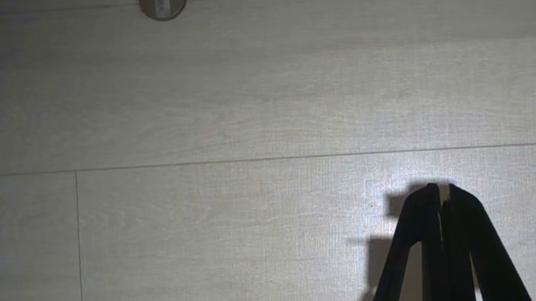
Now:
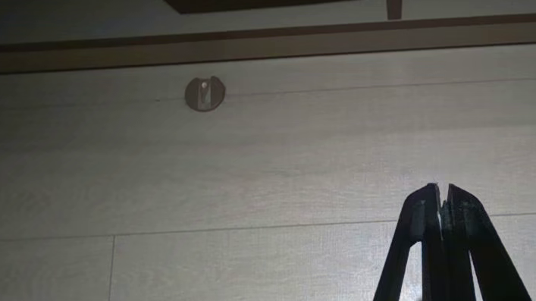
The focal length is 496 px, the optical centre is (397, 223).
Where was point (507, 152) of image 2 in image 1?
[523, 69]
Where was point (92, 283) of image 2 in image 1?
[58, 224]
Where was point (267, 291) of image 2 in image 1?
[251, 233]
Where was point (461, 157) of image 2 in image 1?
[469, 76]
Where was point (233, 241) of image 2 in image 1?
[210, 177]
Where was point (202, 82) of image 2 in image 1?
out of view
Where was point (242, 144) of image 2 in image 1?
[212, 61]
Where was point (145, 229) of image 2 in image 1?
[109, 163]
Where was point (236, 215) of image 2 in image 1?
[211, 147]
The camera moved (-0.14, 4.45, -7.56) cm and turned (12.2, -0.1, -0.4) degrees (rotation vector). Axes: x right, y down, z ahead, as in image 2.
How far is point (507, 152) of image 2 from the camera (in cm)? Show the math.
Match in image 1: (523, 69)
Lens distortion: small
Corrected for the turn = (523, 69) rotated by (-12.2, 0.1, 0.4) degrees = (519, 180)
Parallax in y = 180 - 152 = 28 px
Pixels from centre = 180 - 223 = -43 px
Depth = (focal length * move down - pixels from centre * move ahead) / parallax = (496 * 4.45 - (-43) * (-7.56)) / 28 = (2207.2 - 325.08) / 28 = 1882.12 / 28 = 67.2 cm
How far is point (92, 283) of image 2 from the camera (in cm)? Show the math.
Match in image 1: (58, 224)
Lens distortion: small
Corrected for the turn = (58, 224) rotated by (-12.2, 0.1, 0.4) degrees = (51, 329)
Parallax in y = 329 - 283 = 46 px
Pixels from centre = 329 - 223 = 106 px
Depth = (focal length * move down - pixels from centre * move ahead) / parallax = (496 * 4.45 - 106 * (-7.56)) / 46 = (2207.2 - (-801.36)) / 46 = 3008.56 / 46 = 65.4 cm
